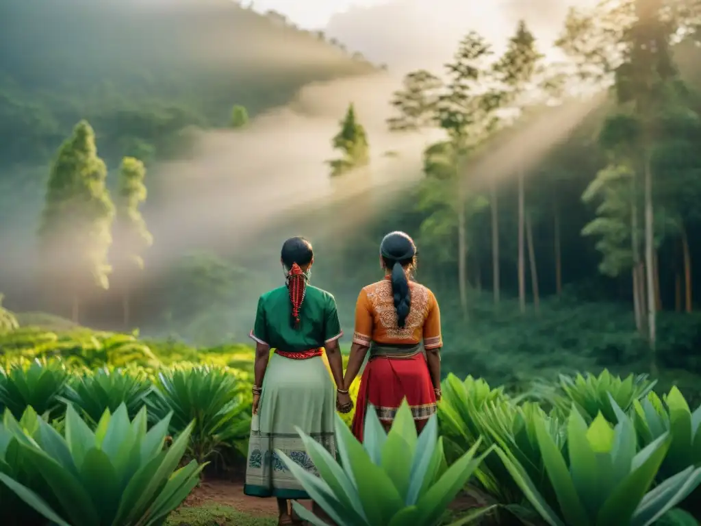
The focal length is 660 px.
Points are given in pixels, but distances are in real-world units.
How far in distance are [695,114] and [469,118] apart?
604cm

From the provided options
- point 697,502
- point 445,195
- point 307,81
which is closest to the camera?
point 697,502

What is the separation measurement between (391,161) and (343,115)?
240 cm

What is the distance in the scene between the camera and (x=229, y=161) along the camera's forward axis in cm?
3469

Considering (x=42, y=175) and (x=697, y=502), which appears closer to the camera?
(x=697, y=502)

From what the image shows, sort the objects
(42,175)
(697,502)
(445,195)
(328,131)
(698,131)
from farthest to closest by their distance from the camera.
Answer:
(42,175)
(328,131)
(445,195)
(698,131)
(697,502)

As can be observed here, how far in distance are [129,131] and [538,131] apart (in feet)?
98.0

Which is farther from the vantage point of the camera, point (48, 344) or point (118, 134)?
point (118, 134)

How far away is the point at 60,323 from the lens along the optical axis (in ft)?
65.9

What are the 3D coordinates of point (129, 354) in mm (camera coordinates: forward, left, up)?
(7891, 2653, -1098)

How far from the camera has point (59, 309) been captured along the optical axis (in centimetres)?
2028

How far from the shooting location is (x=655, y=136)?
1398 cm

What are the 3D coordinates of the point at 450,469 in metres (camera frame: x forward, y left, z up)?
(1.92, -0.29, -0.60)

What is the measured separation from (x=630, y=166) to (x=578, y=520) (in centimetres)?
1395

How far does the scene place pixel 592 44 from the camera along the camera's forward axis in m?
16.3

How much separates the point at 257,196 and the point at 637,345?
1954cm

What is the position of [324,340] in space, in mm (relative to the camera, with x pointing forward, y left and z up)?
(3137, 126, -368)

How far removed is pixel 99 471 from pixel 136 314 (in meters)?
22.4

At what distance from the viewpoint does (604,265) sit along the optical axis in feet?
56.0

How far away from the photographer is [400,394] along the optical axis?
10.0ft

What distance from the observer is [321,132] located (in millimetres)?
25391

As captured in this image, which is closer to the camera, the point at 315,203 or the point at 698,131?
the point at 698,131

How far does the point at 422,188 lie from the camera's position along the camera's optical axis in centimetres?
2019
